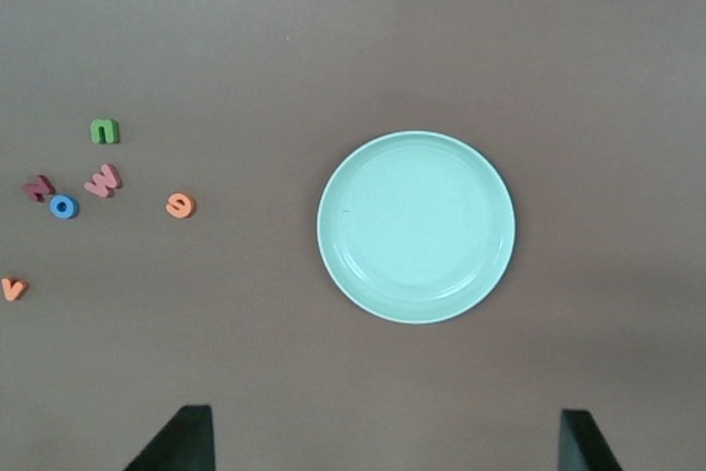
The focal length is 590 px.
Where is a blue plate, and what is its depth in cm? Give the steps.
Location: (415, 209)
Edges: (317, 227), (514, 227)
Size in pixels = 514 - 317 = 197 px
Actual size ≈ 19.9 cm
Depth = focal length · actual size / size in pixels = 590 · 19.9 / 197 = 59.6 cm
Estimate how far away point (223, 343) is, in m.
0.653
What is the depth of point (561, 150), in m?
0.600
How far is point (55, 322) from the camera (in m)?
0.654
